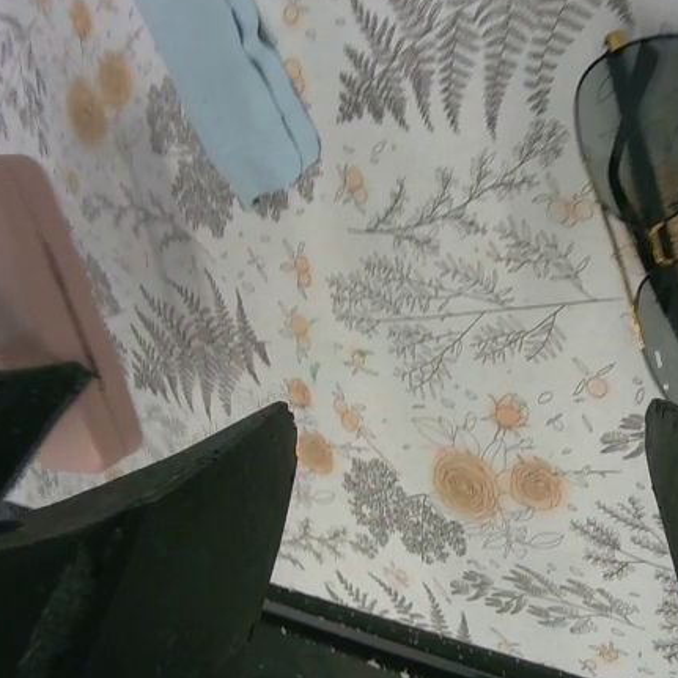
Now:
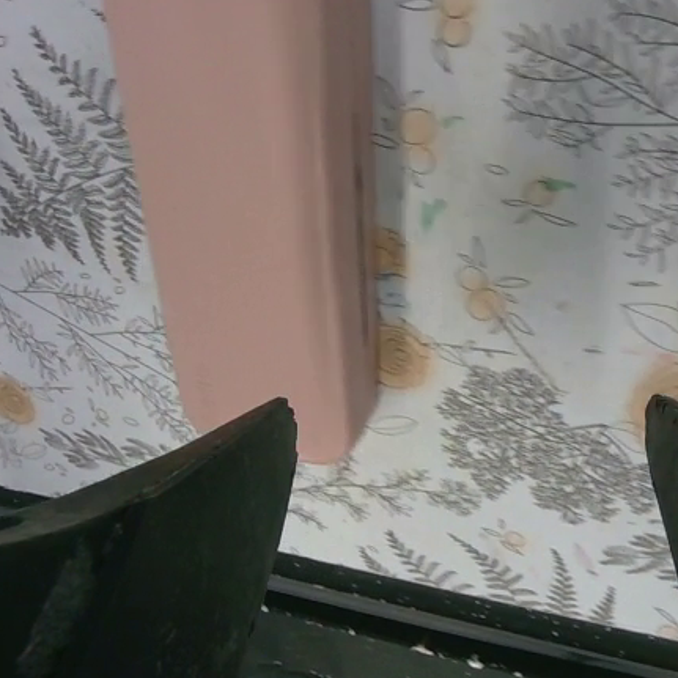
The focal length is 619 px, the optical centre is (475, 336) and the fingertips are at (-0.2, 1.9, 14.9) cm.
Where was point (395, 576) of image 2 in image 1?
[347, 605]
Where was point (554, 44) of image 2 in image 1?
[346, 282]
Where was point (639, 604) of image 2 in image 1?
[481, 625]
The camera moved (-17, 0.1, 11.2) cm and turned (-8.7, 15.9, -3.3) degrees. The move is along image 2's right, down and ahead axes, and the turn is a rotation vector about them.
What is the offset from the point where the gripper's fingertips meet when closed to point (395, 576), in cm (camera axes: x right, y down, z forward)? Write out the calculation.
In image 1: (347, 605)
Lens distortion: small
Corrected for the turn = (347, 605) rotated by (8.7, -15.9, 3.3) degrees = (150, 507)
Parallax in x = 150 − 395 = -245 px
Pixels from centre = 150 − 475 = -325 px
Depth = (focal length × move right − pixels from centre × move ahead) ÷ parallax = (619 × (-17) − (-325) × 11.2) ÷ (-245) = (-10523 − (-3640)) ÷ (-245) = -6883 ÷ (-245) = 28.1 cm
Right of the camera = (x − centre x) × depth ÷ focal length = (395 − 475) × 28.1 ÷ 619 = -3.6 cm
Down from the camera = (y − centre y) × depth ÷ focal length = (576 − 336) × 28.1 ÷ 619 = 10.9 cm
From the fingertips = (right, down, depth) − fingertips = (-3.6, 10.9, 28.1) − (-0.2, 1.9, 14.9) = (-3.4, 9.0, 13.2) cm
If I closed now, would that point be between the fingertips? no
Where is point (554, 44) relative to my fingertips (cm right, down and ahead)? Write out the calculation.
In image 1: (346, 282)
Lens distortion: small
Corrected for the turn = (346, 282) rotated by (8.7, -15.9, 3.3) degrees = (150, 160)
Parallax in x = 150 − 554 = -404 px
Pixels from centre = 150 − 475 = -325 px
Depth = (focal length × move right − pixels from centre × move ahead) ÷ parallax = (619 × (-17) − (-325) × 11.2) ÷ (-404) = (-10523 − (-3640)) ÷ (-404) = -6883 ÷ (-404) = 17.0 cm
Right of the camera = (x − centre x) × depth ÷ focal length = (554 − 475) × 17.0 ÷ 619 = 2.2 cm
Down from the camera = (y − centre y) × depth ÷ focal length = (44 − 336) × 17.0 ÷ 619 = -8.0 cm
From the fingertips = (right, down, depth) − fingertips = (2.2, -8.0, 17.0) − (-0.2, 1.9, 14.9) = (2.4, -9.9, 2.1) cm
If I closed now, would that point be between the fingertips? no
